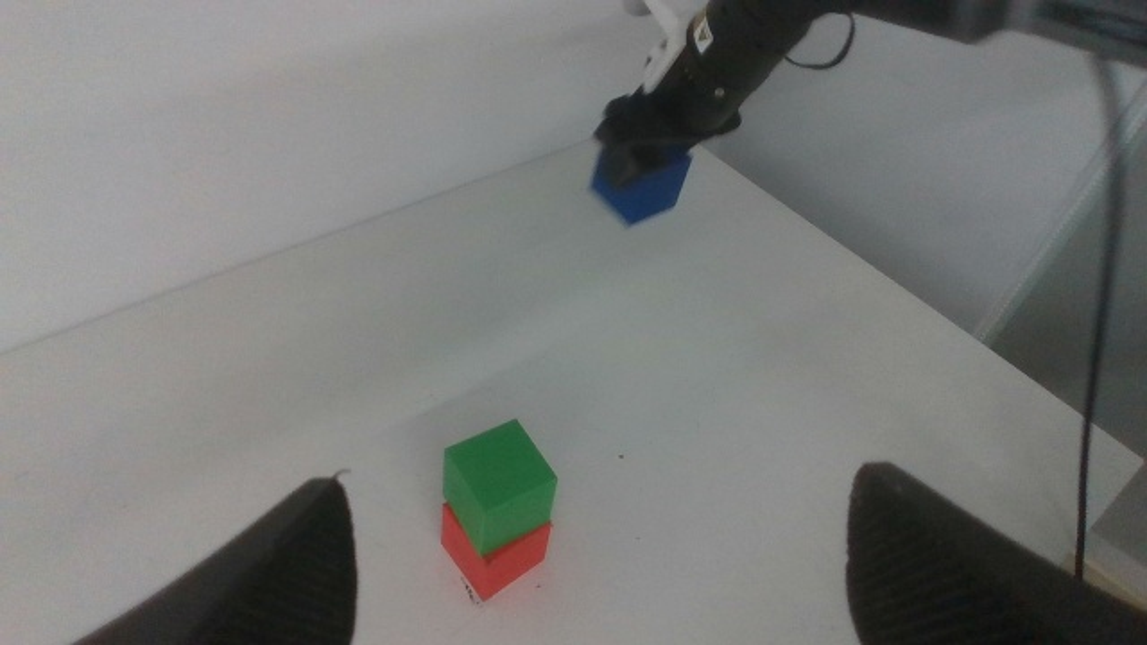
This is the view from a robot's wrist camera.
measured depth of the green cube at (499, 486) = 46.3 cm.
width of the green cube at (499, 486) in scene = 6.5 cm.
